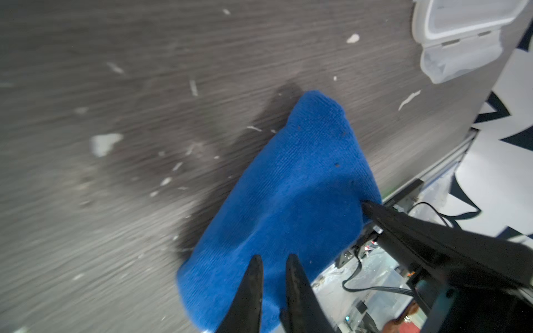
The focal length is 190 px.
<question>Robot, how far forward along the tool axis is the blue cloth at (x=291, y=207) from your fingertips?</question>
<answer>3.1 centimeters</answer>
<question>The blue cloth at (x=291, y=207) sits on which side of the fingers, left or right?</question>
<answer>right</answer>
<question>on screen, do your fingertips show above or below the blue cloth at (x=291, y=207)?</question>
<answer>below</answer>
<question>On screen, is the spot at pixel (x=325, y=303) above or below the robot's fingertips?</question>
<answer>below</answer>
